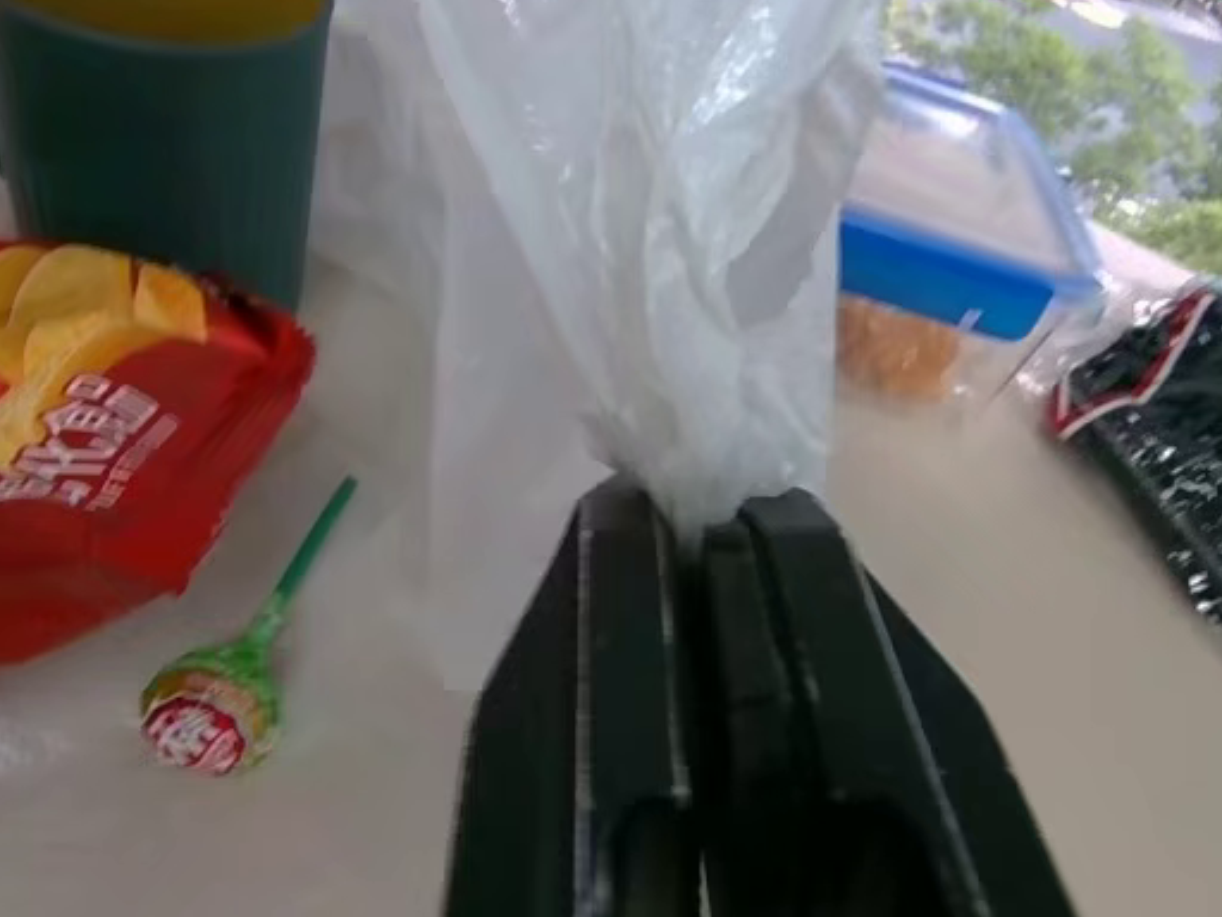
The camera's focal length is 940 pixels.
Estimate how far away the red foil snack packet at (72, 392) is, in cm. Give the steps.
Actual size ≈ 7.0 cm
Edges: (72, 247), (72, 636)
Size in pixels = 636 − 247 = 389 px
Distance from the camera = focal length × actual size / size in pixels = 940 × 7.0 / 389 = 16.9 cm
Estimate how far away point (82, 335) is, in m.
0.16
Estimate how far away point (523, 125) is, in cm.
9.7
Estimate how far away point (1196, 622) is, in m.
0.30
